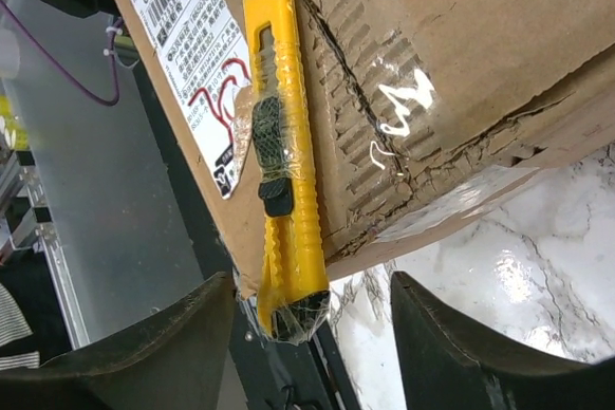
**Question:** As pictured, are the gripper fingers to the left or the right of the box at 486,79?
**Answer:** Left.

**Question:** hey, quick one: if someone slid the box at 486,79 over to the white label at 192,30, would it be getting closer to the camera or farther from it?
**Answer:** Farther.

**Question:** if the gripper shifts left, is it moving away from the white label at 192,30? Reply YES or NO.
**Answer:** NO.

